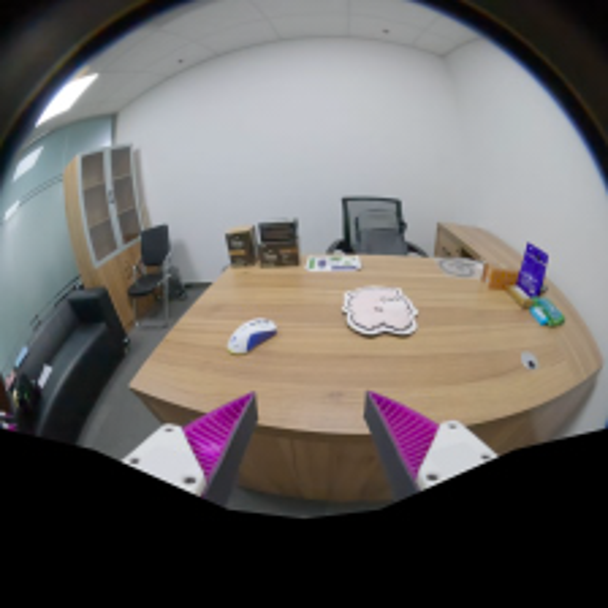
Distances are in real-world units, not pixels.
- spatial distance pixel x=215, y=131 to pixel x=204, y=237: 3.1 feet
- viewer distance to pixel x=215, y=131: 4.6 feet
- camera-to-pixel x=259, y=460 distance: 1.4 feet
